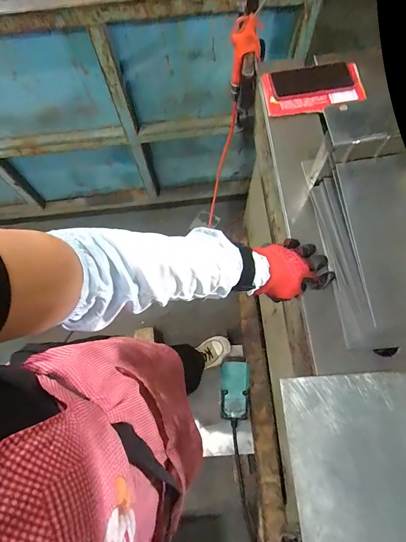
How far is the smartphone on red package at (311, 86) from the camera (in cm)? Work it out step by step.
Edges: (264, 97), (362, 82)
Physical size ≈ 20.7 cm
Size in pixels = √((362 − 264)² + (97 − 82)²) = 99 px
Focal length ≈ 310 px
Distance from the camera = focal length × physical size / size in pixels = 310 × 20.7 / 99 = 64.8 cm
